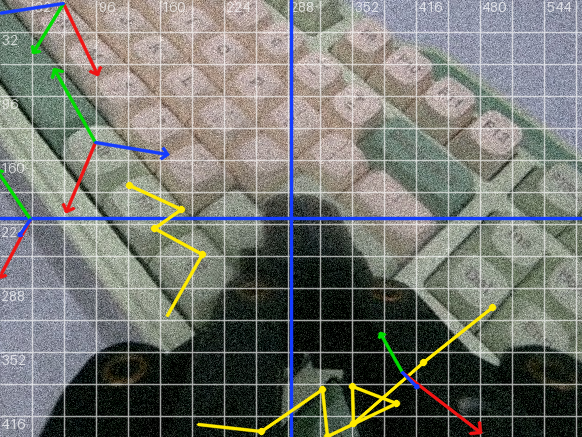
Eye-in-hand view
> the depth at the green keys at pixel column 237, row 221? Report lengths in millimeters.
109 mm
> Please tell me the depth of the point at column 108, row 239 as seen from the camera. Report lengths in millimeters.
107 mm
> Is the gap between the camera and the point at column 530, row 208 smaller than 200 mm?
yes
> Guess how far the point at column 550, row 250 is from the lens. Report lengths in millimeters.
125 mm
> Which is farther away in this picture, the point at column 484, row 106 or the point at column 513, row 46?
the point at column 513, row 46
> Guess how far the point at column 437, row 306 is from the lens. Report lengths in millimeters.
113 mm
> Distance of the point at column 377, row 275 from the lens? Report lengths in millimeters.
104 mm
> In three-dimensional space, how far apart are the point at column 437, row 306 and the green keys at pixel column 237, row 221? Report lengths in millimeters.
61 mm
